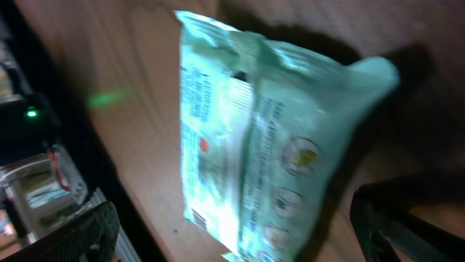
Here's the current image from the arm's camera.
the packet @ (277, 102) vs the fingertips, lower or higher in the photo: higher
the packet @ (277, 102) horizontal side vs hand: right
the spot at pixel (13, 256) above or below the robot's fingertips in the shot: below
